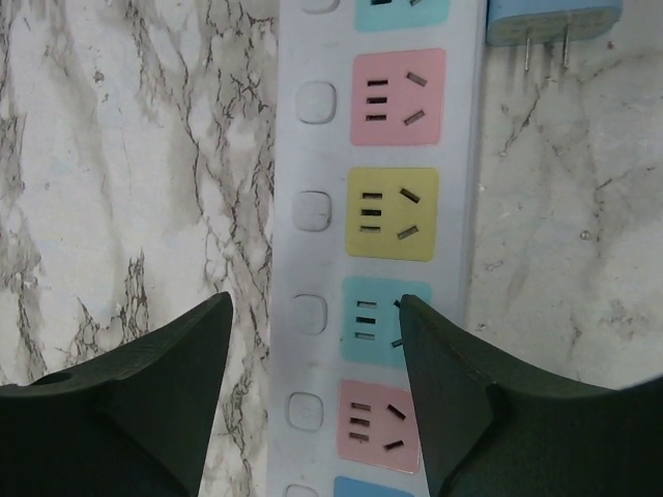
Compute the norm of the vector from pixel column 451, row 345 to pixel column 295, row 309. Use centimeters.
~8.6 centimeters

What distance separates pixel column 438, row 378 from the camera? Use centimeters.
Depth: 9.8 centimeters.

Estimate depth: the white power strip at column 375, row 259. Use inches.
It's about 6.2 inches away.

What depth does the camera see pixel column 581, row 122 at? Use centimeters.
About 15.7 centimeters.

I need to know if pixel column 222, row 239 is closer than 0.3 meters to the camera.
yes

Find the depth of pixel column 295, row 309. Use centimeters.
It's roughly 17.0 centimeters from the lens.

